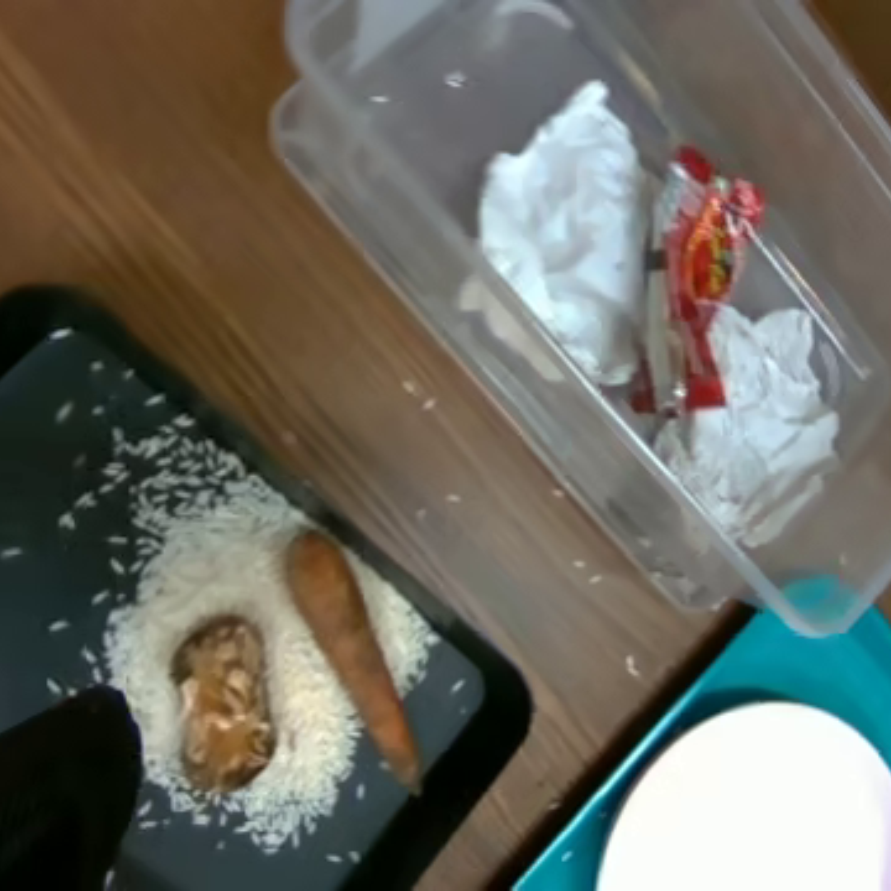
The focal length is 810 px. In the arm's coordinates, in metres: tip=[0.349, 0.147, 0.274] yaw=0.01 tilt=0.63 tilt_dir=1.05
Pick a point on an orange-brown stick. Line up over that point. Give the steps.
Orange-brown stick: at (327, 592)
Where the gripper would land: (312, 570)
Error right in the picture ~ 0.006 m
Error up in the picture ~ -0.009 m
Picture right, in the arm's axes = (cos(yaw), sin(yaw)) = (cos(0.01), sin(0.01)) = (1.000, 0.010)
Picture up, in the arm's axes = (-sin(yaw), cos(yaw)) = (-0.010, 1.000)
Move = error right * picture right + error up * picture up = 0.006 * (1.000, 0.010) + (-0.009) * (-0.010, 1.000) = (0.006, -0.009) m
Goal = tip + move = (0.349, 0.147) + (0.006, -0.009) = (0.355, 0.138) m
Length of the move = sqrt(0.006**2 + (-0.009)**2) = 0.011 m
Already lined up (within 0.02 m)? 0.011 < 0.02, so yes
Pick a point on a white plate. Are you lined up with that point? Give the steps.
White plate: at (761, 808)
Where the gripper would land: (312, 570)
Error right in the picture ~ 0.231 m
Error up in the picture ~ -0.127 m
Picture right, in the arm's axes = (cos(yaw), sin(yaw)) = (cos(0.01), sin(0.01)) = (1.000, 0.010)
Picture up, in the arm's axes = (-sin(yaw), cos(yaw)) = (-0.010, 1.000)
Move = error right * picture right + error up * picture up = 0.231 * (1.000, 0.010) + (-0.127) * (-0.010, 1.000) = (0.232, -0.125) m
Goal = tip + move = (0.349, 0.147) + (0.232, -0.125) = (0.581, 0.022) m
Length of the move = sqrt(0.232**2 + (-0.125)**2) = 0.264 m
Lined up (within 0.02 m)? 0.264 >= 0.02, so no
